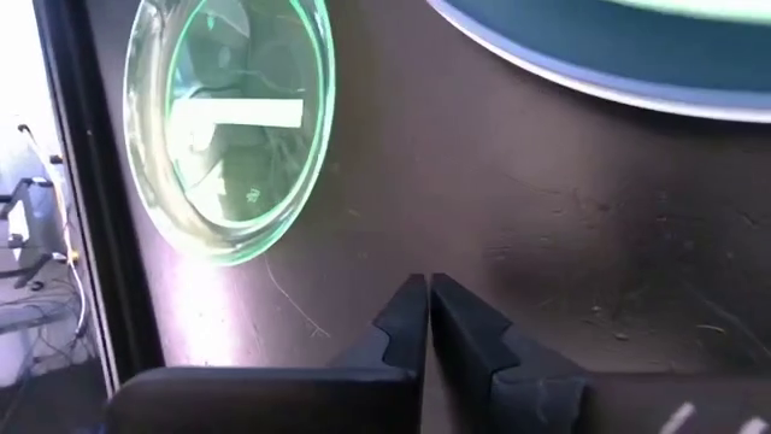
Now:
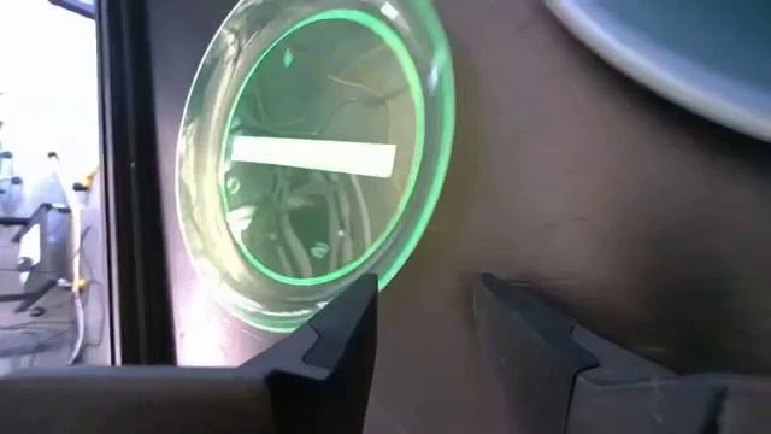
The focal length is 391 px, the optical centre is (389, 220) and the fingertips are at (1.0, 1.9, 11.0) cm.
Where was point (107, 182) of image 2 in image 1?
[68, 152]
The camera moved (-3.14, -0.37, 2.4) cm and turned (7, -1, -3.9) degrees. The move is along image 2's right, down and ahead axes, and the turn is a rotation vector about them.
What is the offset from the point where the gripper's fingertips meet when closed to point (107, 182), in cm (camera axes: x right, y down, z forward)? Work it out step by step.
Match in image 1: (68, 152)
Lens distortion: small, but the parallax is too slight for a reliable depth
Depth ≈ 24.2 cm
Right of the camera ≈ -17.6 cm
Down from the camera ≈ -2.4 cm
From the fingertips = (right, down, depth) − fingertips = (-17.6, -2.4, 24.2) − (1.0, 1.9, 11.0) = (-18.6, -4.3, 13.2) cm
Is that point where the fingertips would close? no
